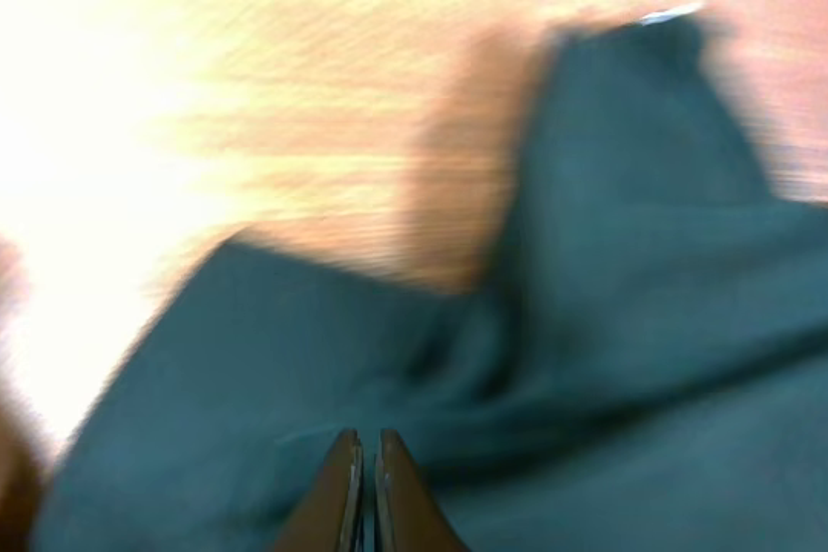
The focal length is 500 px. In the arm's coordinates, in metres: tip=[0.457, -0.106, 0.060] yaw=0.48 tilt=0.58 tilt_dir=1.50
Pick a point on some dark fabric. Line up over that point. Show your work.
Dark fabric: pixel (620, 396)
Spot straight below the gripper: (303, 389)
Error right in the image ~ 0.134 m
Error up in the image ~ -0.011 m
Image right, in the arm's axes = (cos(yaw), sin(yaw)) = (cos(0.48), sin(0.48)) = (0.887, 0.462)
Image up, in the arm's axes = (-sin(yaw), cos(yaw)) = (-0.462, 0.887)
Move = error right * image right + error up * image up = 0.134 * (0.887, 0.462) + (-0.011) * (-0.462, 0.887) = (0.124, 0.052) m
New position = tip + move = (0.457, -0.106) + (0.124, 0.052) = (0.581, -0.054) m
Distance to move = sqrt(0.124**2 + 0.052**2) = 0.134 m
Lined up before the move (within 0.02 m)? 0.134 >= 0.02, so no
